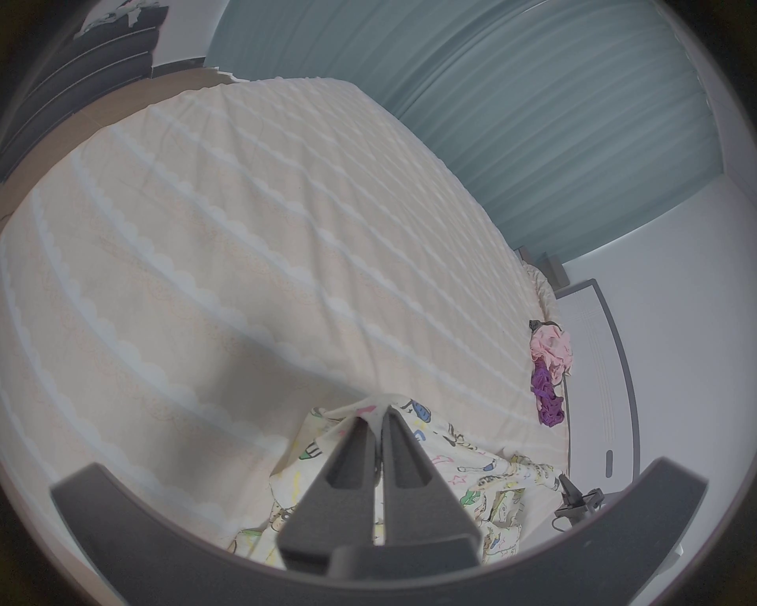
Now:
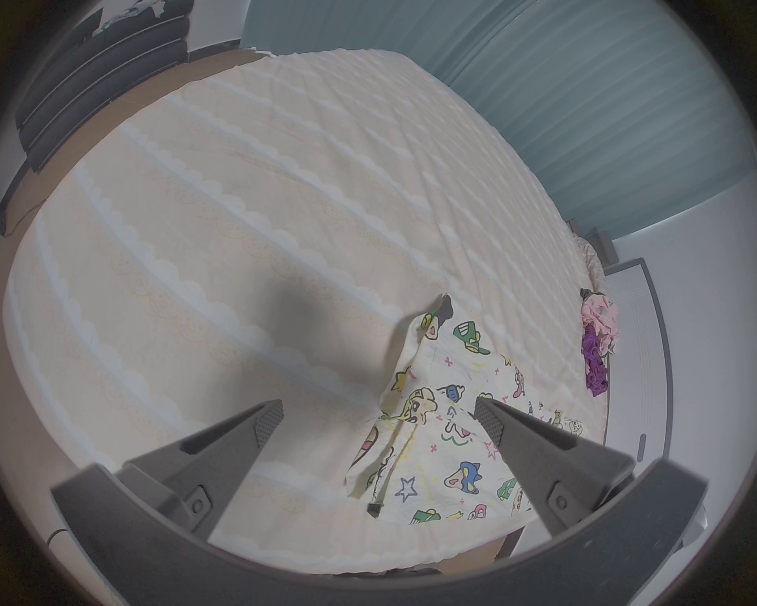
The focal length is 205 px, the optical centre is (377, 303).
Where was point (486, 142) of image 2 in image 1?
[426, 177]
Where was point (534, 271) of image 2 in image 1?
[469, 323]
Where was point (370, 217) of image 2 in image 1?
[224, 311]
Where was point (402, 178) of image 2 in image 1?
[284, 244]
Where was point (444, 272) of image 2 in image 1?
[323, 366]
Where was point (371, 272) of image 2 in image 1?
[219, 384]
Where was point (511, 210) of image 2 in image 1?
[444, 255]
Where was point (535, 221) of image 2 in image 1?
[475, 260]
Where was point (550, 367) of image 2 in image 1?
[487, 427]
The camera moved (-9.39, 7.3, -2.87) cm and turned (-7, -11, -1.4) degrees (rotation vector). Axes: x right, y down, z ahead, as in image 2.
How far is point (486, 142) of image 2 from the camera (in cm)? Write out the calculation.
Same point in image 1: (426, 177)
Lens distortion: too large to triangulate
Depth by eye ≈ 53.4 cm
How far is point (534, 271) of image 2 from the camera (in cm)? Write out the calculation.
Same point in image 1: (469, 323)
Lens distortion: too large to triangulate
Depth by eye ≈ 39.6 cm
